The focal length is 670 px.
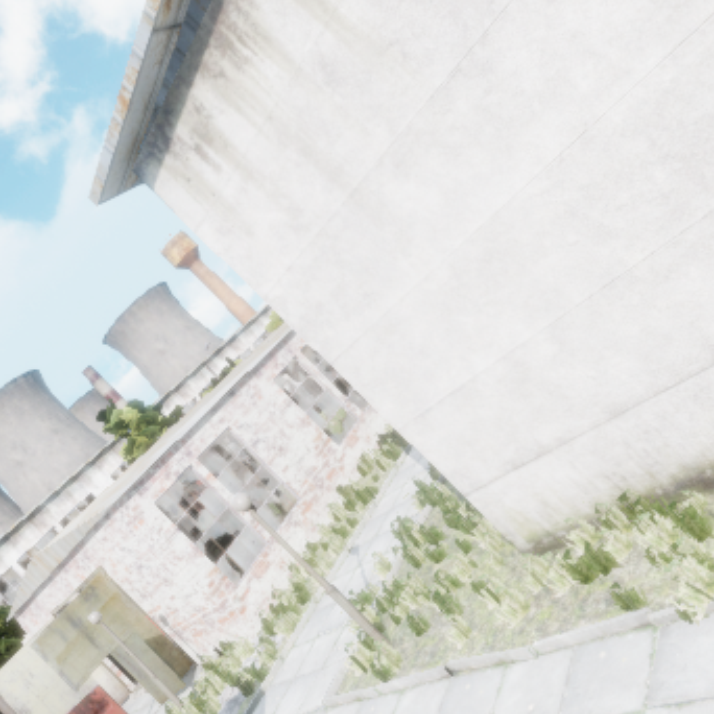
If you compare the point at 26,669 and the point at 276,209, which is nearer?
the point at 276,209

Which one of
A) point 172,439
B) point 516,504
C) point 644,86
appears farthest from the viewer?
point 172,439

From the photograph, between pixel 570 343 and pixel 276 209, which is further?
pixel 276 209

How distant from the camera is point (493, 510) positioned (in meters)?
9.77

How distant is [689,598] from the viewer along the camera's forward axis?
21.9ft

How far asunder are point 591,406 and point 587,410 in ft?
0.25

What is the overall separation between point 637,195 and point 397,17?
2965 mm

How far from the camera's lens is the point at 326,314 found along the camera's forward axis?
30.2ft

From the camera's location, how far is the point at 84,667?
17.6 metres

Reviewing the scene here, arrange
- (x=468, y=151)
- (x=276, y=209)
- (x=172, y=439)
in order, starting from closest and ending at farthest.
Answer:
(x=468, y=151) < (x=276, y=209) < (x=172, y=439)

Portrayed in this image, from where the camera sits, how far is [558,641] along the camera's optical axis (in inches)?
311

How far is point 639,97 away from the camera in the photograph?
6.49 m

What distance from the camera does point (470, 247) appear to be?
25.9 feet

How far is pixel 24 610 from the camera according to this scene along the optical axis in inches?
933

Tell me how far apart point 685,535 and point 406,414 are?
349 centimetres

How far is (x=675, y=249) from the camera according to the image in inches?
278

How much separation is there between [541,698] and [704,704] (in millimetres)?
1951

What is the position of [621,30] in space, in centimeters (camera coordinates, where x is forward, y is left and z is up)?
(627, -228, 290)

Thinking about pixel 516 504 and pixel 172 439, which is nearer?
pixel 516 504

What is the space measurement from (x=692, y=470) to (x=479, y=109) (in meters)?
4.71

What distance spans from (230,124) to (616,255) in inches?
187

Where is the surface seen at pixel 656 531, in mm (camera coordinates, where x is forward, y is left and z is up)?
(7958, -3213, -1910)

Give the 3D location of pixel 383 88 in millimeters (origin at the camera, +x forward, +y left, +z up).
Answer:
(7328, -236, 2920)
